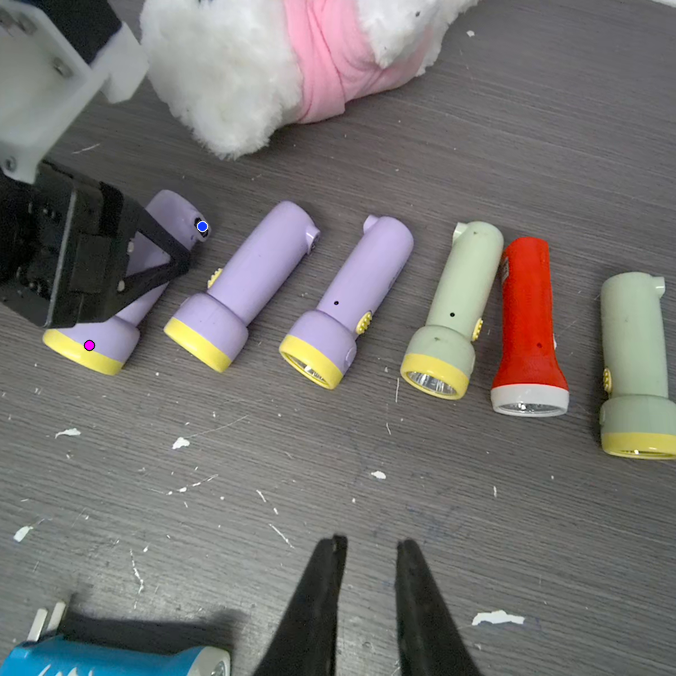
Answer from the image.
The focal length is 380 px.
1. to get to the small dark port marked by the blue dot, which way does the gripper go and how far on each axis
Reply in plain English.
In the end effector's own frame, reaching the small dark port marked by the blue dot takes a move of 131 mm to the left, 33 mm up and 224 mm forward.
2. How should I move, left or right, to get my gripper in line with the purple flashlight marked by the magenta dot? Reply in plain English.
To bring the tool in line with the purple flashlight marked by the magenta dot, nudge it left.
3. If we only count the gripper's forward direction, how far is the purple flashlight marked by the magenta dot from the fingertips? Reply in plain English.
The forward offset of the purple flashlight marked by the magenta dot from the gripper's fingertips along the tool axis is 147 mm.
